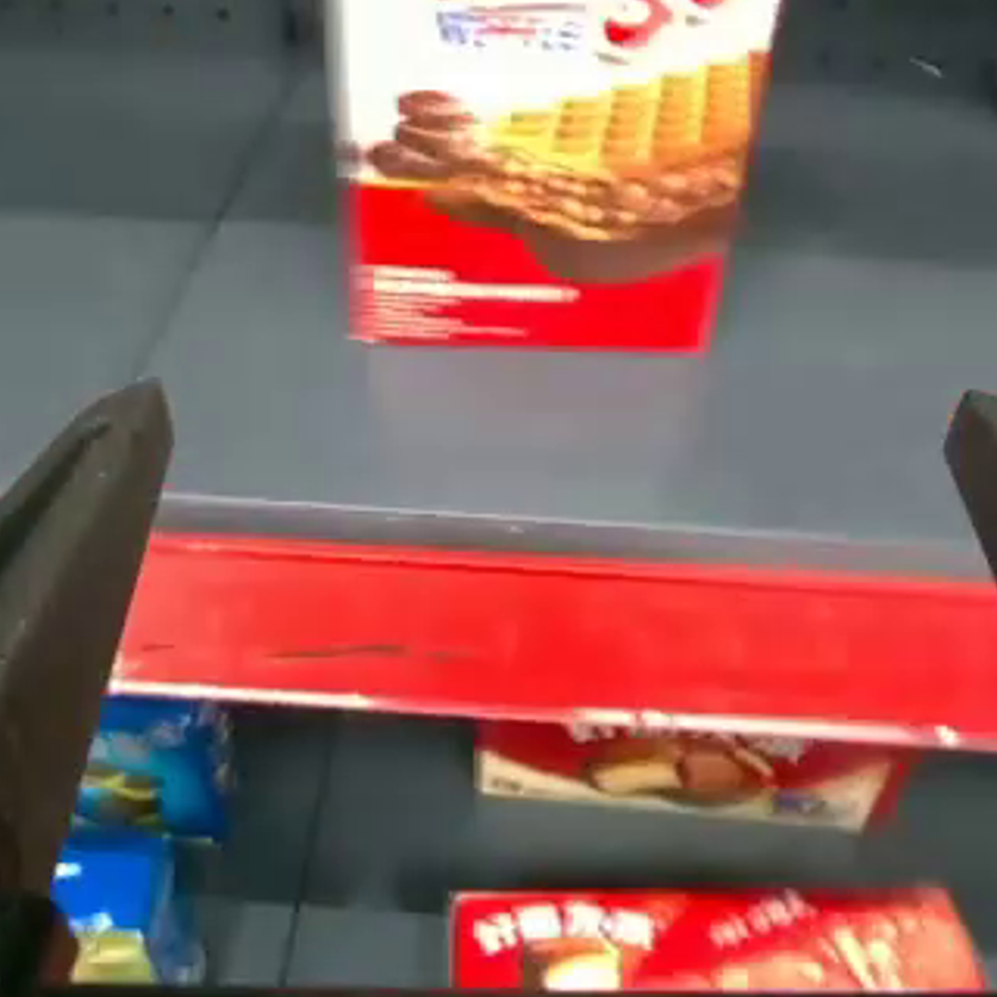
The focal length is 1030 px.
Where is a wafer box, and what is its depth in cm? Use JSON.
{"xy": [556, 95], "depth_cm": 24.2}
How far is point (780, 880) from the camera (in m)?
0.616
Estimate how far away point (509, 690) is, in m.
0.245
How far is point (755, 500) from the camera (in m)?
0.249
